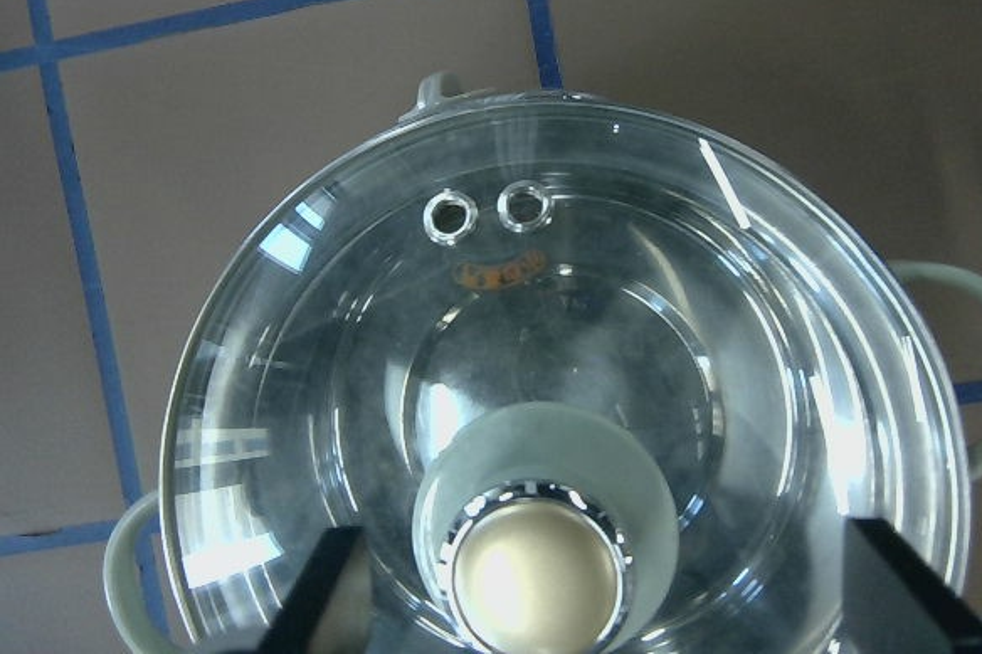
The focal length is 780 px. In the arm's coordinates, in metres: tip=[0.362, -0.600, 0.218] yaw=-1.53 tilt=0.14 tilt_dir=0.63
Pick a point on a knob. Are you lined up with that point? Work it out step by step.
Knob: at (538, 572)
Where the gripper would land: (601, 515)
Offset right in the image ≈ -0.015 m
Offset up in the image ≈ -0.012 m
Image right, in the arm's axes = (cos(yaw), sin(yaw)) = (cos(-1.53), sin(-1.53)) = (0.041, -0.999)
Image up, in the arm's axes = (-sin(yaw), cos(yaw)) = (0.999, 0.041)
Move = offset right × image right + offset up × image up = -0.015 × (0.041, -0.999) + (-0.012) × (0.999, 0.041) = (-0.013, 0.014) m
New position = tip + move = (0.362, -0.600) + (-0.013, 0.014) = (0.349, -0.586) m
Length of the move = √((-0.013)² + 0.014²) = 0.019 m
Lined up (within 0.02 m)? 0.019 < 0.02, so yes
